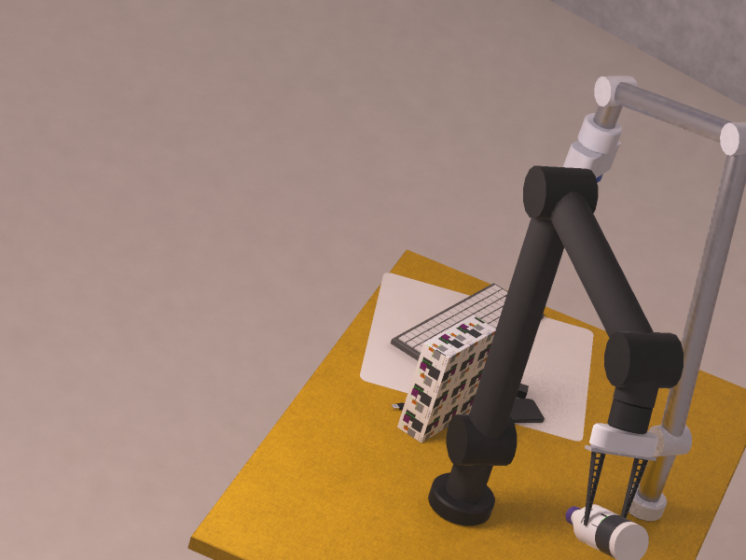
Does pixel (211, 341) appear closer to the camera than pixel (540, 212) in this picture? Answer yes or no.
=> No
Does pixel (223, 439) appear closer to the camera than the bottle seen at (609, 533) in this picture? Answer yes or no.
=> No
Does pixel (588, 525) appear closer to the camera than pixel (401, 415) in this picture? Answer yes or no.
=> Yes
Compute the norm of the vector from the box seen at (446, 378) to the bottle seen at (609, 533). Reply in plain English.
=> Around 0.74m.
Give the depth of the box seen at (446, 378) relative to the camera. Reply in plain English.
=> Its depth is about 5.09m.
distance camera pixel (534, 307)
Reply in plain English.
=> About 4.77m.
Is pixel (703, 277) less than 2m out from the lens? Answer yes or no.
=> No
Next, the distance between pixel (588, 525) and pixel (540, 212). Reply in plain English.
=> My estimate is 0.54m.
